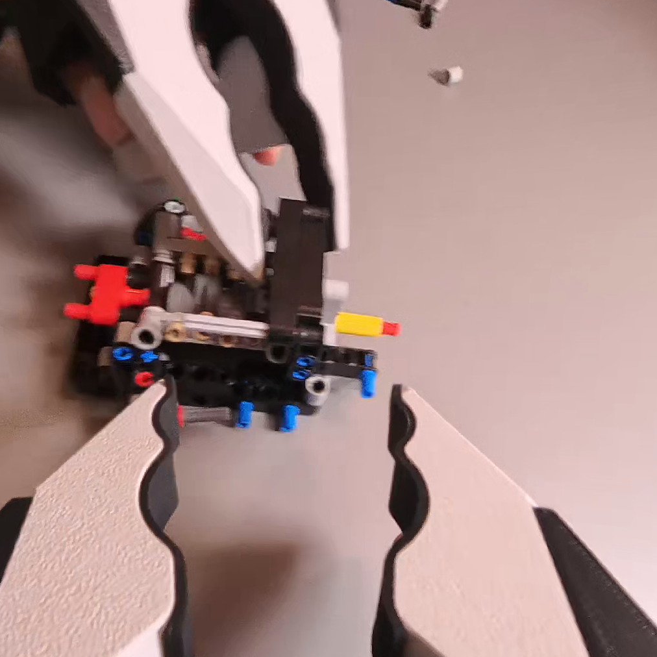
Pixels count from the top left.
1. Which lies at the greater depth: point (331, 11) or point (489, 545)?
point (331, 11)
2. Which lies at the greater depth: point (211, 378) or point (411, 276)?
point (411, 276)
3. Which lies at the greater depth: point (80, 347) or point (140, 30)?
point (80, 347)
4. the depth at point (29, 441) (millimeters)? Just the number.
164
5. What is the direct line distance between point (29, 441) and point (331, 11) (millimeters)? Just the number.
169
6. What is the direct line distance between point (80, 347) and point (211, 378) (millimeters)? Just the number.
50
